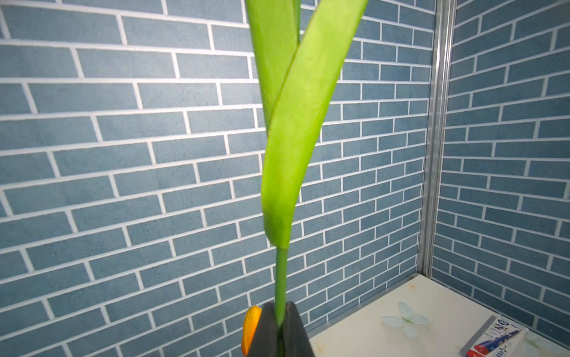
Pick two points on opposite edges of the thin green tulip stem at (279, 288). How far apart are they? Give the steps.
True span ≈ 3.0 cm
Edge pixels: (278, 328), (282, 248)
Span in the image = √((282 − 278)² + (328 − 248)²) = 80 px
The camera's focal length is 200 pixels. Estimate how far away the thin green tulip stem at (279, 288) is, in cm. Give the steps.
Depth = focal length × true span / span in the image = 200 × 3.0 / 80 = 7.5 cm
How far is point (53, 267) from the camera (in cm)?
30.5
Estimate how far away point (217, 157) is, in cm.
37.3
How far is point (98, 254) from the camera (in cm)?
32.5
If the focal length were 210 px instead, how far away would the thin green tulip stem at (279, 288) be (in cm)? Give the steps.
Depth = focal length × true span / span in the image = 210 × 3.0 / 80 = 7.9 cm
